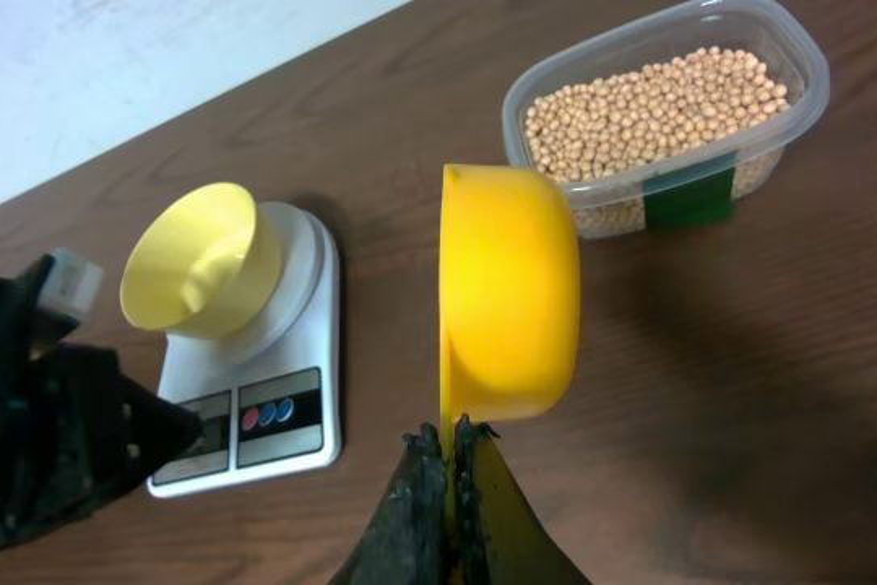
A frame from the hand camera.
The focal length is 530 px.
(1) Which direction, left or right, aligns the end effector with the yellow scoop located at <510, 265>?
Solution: right
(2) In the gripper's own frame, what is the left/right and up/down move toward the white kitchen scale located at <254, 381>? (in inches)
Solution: 5.0 left; 5.5 down
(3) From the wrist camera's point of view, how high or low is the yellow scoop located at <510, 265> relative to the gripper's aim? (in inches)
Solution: 1.3 up
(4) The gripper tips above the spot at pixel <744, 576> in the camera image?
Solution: yes
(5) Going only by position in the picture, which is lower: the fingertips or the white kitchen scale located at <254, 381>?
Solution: the fingertips
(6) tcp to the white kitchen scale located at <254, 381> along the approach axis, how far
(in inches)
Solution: 9.2
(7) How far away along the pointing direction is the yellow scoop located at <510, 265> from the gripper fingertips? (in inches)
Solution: 0.9
